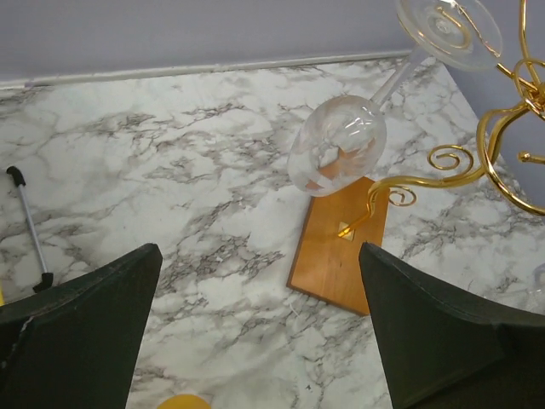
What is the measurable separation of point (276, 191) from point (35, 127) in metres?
0.33

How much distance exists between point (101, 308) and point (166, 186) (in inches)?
14.73

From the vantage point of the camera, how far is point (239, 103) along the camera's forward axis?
21.52 inches

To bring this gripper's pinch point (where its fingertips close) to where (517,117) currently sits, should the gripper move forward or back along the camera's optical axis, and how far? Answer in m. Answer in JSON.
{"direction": "forward", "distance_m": 0.095}

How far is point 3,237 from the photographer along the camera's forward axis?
0.37m

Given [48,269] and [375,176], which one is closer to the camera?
[48,269]

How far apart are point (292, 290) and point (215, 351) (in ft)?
0.41

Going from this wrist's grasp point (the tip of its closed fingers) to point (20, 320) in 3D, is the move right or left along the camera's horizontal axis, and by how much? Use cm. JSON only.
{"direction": "left", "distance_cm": 4.6}

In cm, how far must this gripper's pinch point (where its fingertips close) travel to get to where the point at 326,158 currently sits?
13.9

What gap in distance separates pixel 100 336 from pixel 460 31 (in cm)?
22.6

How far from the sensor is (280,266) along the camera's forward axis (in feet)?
1.51

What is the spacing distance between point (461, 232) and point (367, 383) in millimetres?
319

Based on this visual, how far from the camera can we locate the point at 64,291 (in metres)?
0.09

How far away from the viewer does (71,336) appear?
85 millimetres

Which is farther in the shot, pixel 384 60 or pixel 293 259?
pixel 384 60

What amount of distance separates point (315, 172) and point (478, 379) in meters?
0.22

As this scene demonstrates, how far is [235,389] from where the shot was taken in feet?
1.26

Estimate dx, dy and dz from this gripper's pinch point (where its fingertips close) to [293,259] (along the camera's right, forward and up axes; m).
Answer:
(0.032, 0.320, -0.052)

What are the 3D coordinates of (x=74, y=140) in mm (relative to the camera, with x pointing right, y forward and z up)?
(-268, 441, 91)

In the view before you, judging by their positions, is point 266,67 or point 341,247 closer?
point 341,247

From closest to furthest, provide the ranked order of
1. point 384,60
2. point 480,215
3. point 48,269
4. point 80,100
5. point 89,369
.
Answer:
point 89,369
point 48,269
point 80,100
point 480,215
point 384,60

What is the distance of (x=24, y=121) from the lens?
43.0 centimetres

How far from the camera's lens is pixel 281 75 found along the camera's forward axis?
1.969 feet

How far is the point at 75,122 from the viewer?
45.0cm

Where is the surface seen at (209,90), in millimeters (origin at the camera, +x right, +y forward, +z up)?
(-106, 538, 191)

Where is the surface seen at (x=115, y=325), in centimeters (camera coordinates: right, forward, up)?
(-5.2, 10.7, -3.8)

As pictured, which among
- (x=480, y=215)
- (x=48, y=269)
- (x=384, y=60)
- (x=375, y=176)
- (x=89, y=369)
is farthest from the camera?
(x=384, y=60)
